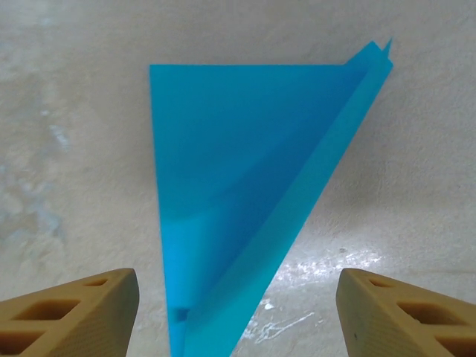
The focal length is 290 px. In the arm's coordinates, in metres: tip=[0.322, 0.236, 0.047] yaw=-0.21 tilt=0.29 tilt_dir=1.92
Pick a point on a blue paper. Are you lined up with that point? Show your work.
Blue paper: pixel (251, 139)
Where the gripper would land: (250, 240)
Gap right in the picture ≈ 0.000 m
Gap up in the picture ≈ 0.043 m
Picture right, in the arm's axes = (cos(yaw), sin(yaw)) = (cos(-0.21), sin(-0.21)) = (0.978, -0.208)
Picture up, in the arm's axes = (-sin(yaw), cos(yaw)) = (0.208, 0.978)
Move = gap right × picture right + gap up × picture up = 0.000 × (0.978, -0.208) + 0.043 × (0.208, 0.978) = (0.009, 0.042) m
Target = tip + move = (0.322, 0.236) + (0.009, 0.042) = (0.331, 0.278) m
Distance to move = √(0.009² + 0.042²) = 0.043 m
Lined up (within 0.02 m)? 0.043 ≥ 0.02, so no
